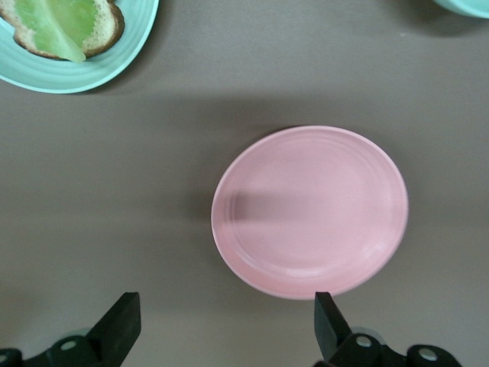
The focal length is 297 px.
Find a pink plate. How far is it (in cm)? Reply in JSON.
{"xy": [310, 210], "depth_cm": 32.3}
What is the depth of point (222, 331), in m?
0.40
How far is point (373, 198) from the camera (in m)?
0.31
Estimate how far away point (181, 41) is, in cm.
26.5
